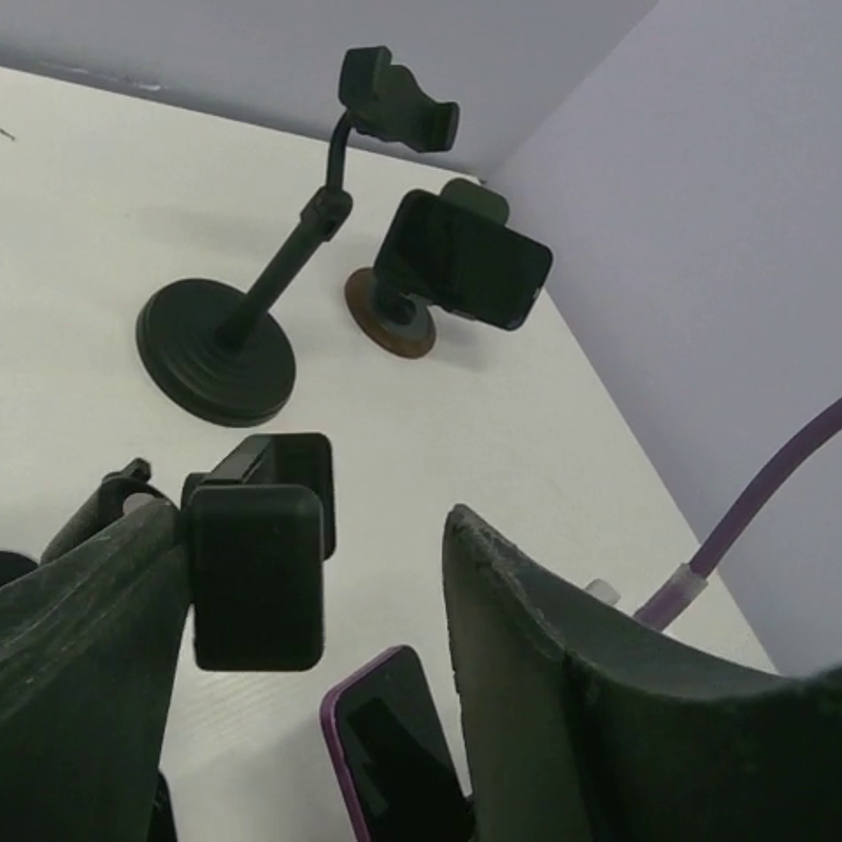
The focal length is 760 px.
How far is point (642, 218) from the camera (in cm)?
81.5
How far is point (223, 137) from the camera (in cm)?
65.6
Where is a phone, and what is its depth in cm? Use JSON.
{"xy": [462, 262], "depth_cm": 58.5}
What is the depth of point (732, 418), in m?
0.76
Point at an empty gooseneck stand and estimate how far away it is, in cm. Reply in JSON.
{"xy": [241, 334], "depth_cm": 49.1}
